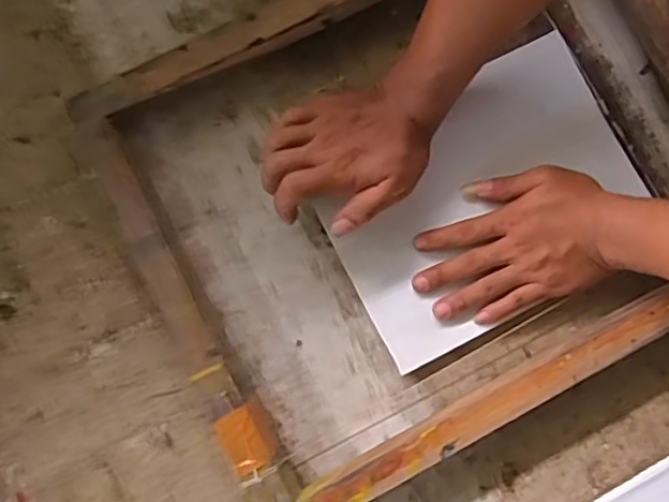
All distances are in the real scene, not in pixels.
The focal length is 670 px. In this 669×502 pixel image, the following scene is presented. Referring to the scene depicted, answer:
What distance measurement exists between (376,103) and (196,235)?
200 mm

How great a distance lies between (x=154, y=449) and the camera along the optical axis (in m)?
0.607

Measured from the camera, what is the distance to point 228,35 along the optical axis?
561mm

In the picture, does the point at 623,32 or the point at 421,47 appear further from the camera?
the point at 623,32

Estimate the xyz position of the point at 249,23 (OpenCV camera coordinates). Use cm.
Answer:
(-6.9, -19.3, 55.9)

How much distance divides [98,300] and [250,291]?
0.129 meters

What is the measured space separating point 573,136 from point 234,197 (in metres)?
0.308

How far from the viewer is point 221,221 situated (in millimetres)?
608

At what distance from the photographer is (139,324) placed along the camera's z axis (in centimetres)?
60.9

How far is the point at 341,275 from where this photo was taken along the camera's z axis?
0.603 meters

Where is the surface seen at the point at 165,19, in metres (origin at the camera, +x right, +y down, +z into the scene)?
(-0.151, -0.213, 0.617)

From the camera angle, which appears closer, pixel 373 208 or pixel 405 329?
pixel 373 208

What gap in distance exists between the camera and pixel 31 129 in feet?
2.019

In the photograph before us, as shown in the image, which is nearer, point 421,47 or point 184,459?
point 421,47

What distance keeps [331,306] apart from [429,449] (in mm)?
147

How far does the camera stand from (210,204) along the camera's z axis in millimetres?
610

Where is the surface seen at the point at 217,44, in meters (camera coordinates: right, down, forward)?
(-0.095, -0.175, 0.562)

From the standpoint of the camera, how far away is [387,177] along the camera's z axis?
52.7 cm

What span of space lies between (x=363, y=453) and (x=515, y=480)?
5.24 inches

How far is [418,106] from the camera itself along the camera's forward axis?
524 millimetres

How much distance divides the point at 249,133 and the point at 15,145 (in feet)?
0.656
